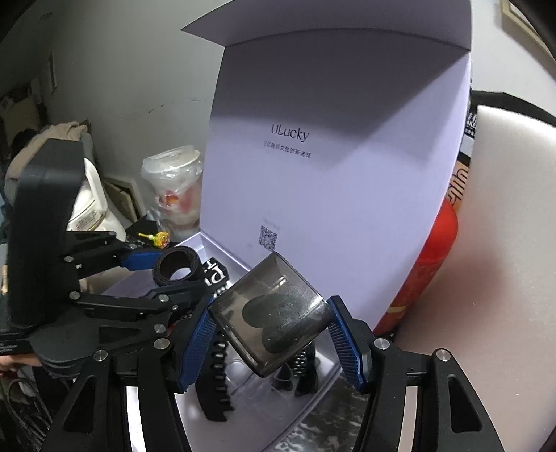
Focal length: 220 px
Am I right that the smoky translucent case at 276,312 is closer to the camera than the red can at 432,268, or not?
yep
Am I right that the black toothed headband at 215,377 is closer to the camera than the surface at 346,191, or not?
nope
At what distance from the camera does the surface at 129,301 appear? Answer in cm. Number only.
10.9
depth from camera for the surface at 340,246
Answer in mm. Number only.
148
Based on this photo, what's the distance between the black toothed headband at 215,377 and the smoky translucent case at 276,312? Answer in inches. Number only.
5.3
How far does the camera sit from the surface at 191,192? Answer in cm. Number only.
28.9
